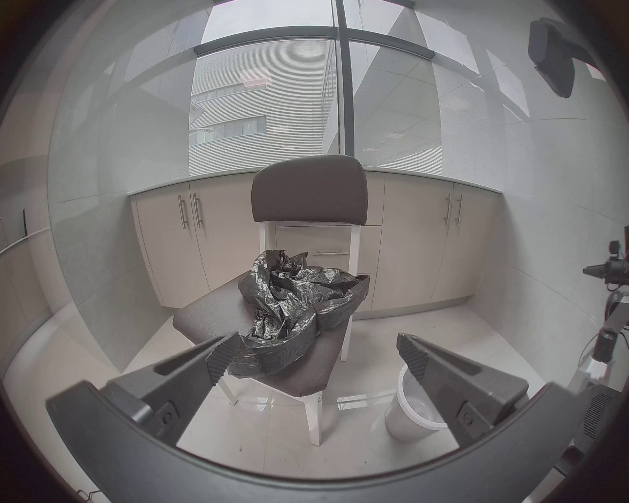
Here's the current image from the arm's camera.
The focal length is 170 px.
Tell which is farther away: pixel column 379, row 363 or pixel column 374, row 131. Format: JSON
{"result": "pixel column 374, row 131"}
What distance is pixel column 337, row 97 from the camera at, in m? A rough figure will do. Format: JSON
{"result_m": 0.87}
which is deeper pixel column 457, row 246 or pixel column 258, row 134
Format: JSON
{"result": "pixel column 258, row 134"}
Is the gap between the camera and pixel column 191, row 307 smaller than 0.6 m? Format: JSON
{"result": true}
How far back from the lens is pixel column 265, row 173, in m? A rough figure will do. Format: JSON
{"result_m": 0.53}
Measure the straight-line distance from pixel column 337, row 97 to pixel column 457, row 246. [m] A rough figure will do. Format: JSON
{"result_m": 1.17}
